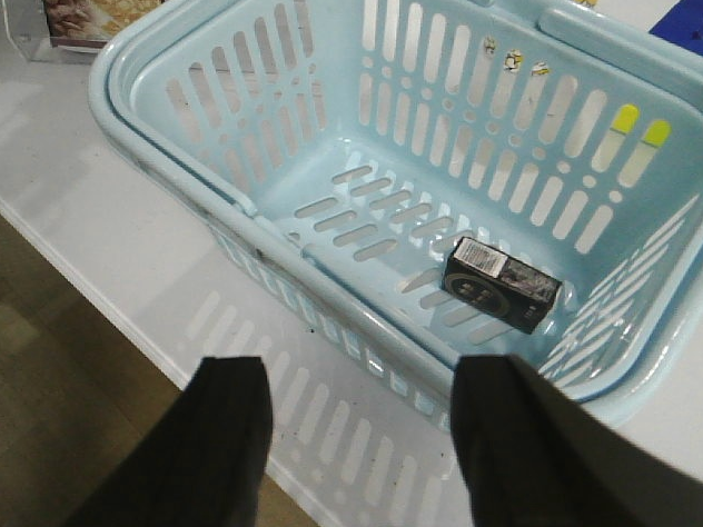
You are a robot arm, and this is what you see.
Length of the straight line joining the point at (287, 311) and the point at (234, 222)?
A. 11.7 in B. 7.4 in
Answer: B
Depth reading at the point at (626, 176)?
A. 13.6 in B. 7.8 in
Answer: A
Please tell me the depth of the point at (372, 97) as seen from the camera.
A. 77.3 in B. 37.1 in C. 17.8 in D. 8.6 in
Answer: C
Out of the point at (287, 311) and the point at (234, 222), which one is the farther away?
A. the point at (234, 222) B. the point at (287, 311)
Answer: B
